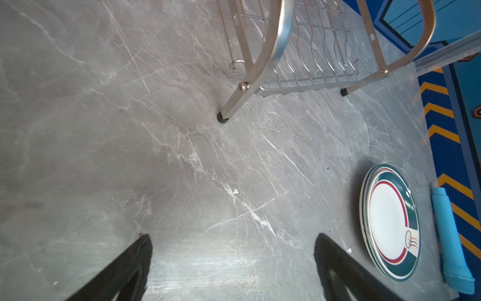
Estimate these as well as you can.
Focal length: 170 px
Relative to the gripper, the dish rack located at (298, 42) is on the right.
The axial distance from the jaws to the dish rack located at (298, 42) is 33.2 centimetres.
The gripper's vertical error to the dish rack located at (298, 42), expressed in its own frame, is 11.3 centimetres up.
